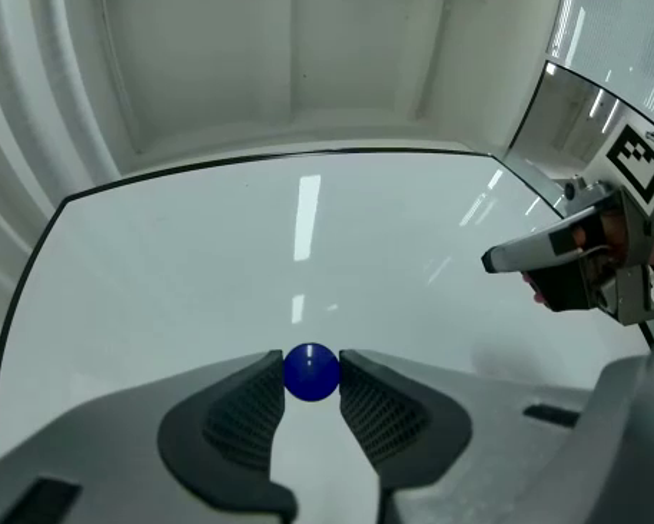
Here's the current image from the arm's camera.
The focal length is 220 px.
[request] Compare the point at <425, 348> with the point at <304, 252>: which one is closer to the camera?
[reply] The point at <425, 348>
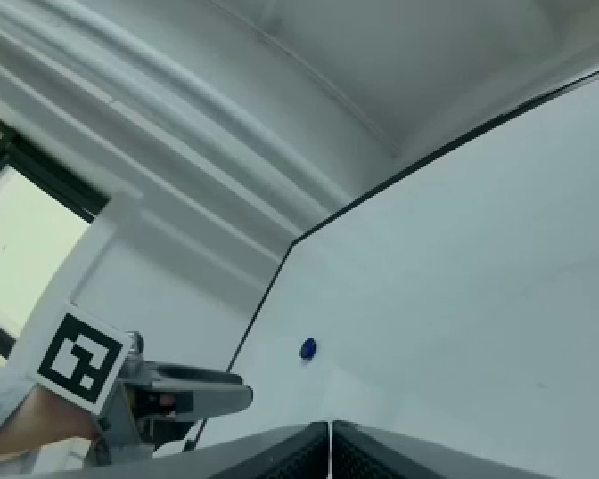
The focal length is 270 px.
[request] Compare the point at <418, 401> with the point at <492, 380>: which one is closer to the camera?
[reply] The point at <492, 380>
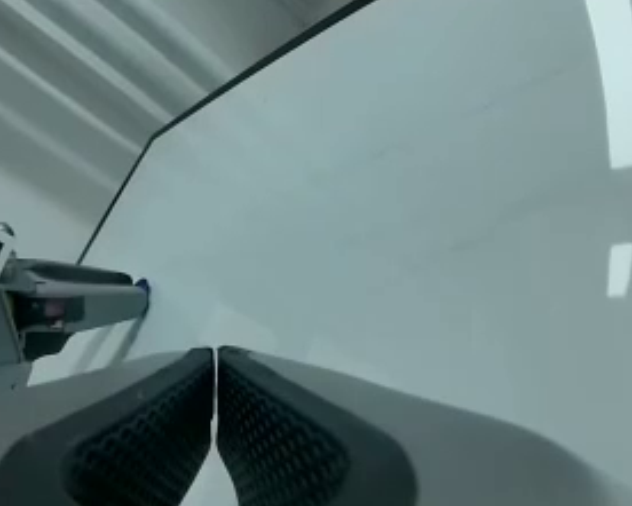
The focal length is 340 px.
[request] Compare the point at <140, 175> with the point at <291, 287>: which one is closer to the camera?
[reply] The point at <291, 287>
